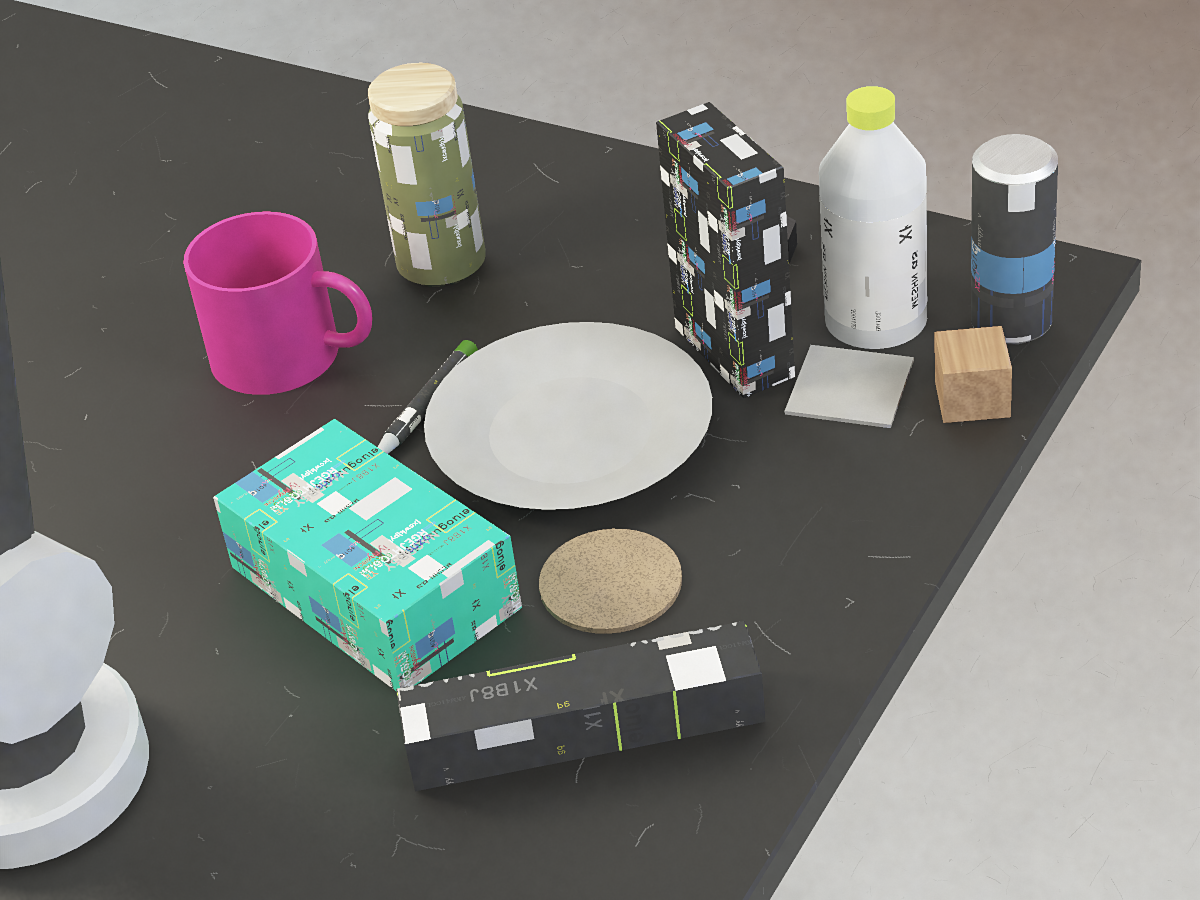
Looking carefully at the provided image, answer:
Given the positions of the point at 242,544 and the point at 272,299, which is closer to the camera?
the point at 242,544

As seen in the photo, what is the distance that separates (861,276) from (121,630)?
0.515 m

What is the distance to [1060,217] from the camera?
2681 mm

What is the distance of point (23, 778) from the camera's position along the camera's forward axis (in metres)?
1.289

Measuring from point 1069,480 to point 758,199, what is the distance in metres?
0.995

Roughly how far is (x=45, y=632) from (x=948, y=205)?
1683 mm

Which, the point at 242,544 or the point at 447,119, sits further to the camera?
the point at 447,119

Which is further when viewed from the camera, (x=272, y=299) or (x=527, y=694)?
(x=272, y=299)

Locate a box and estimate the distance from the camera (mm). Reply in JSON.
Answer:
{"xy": [727, 247], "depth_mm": 1463}

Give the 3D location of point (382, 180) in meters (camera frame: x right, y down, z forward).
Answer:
(-0.148, -0.183, 1.614)

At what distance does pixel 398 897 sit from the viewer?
1.254 meters

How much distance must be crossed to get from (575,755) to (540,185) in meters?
0.563

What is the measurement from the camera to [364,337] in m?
1.576

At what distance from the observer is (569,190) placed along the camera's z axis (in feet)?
5.686

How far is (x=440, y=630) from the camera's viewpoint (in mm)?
1363

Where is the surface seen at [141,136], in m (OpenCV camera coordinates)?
(-0.356, -0.244, 1.845)

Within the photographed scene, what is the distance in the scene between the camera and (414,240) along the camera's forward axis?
162.9 centimetres

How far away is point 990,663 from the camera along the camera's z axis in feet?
7.137

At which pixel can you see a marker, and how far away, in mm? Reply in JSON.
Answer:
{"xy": [422, 400], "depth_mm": 1546}
